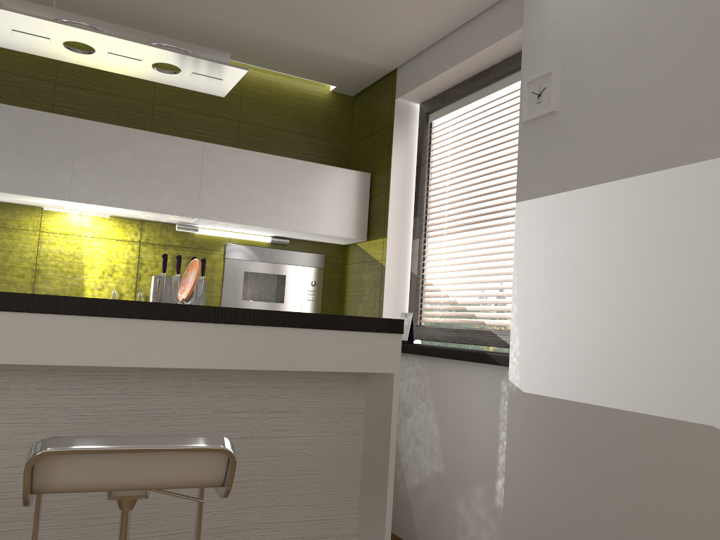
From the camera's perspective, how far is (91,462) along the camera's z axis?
123 cm

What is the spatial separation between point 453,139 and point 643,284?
1047 cm

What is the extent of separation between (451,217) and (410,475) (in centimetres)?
907

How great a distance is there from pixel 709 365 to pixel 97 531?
1.91 m

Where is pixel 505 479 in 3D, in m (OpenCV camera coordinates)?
(0.58, 0.82, 2.46)

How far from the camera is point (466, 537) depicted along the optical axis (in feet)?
9.23

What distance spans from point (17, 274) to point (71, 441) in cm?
248

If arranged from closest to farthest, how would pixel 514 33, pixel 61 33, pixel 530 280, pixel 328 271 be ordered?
1. pixel 61 33
2. pixel 530 280
3. pixel 514 33
4. pixel 328 271

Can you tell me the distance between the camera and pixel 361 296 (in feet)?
12.9

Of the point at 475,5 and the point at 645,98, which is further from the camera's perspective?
the point at 475,5

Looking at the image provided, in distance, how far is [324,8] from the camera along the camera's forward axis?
3115 millimetres

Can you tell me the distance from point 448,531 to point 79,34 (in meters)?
2.56

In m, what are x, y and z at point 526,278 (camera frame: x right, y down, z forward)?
(0.66, 0.03, 2.46)

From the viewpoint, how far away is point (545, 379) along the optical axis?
2.32m

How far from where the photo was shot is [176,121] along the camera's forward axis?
3.73m

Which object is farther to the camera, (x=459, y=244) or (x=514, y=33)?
(x=459, y=244)

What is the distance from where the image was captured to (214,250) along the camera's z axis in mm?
3802

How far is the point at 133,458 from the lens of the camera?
1254 millimetres

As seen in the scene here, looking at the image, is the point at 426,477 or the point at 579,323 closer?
the point at 579,323

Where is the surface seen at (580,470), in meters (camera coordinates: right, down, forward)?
(0.76, 0.69, 2.14)

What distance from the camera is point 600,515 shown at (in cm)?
205

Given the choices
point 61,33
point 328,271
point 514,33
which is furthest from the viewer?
point 328,271

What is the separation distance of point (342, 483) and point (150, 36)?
1764 millimetres
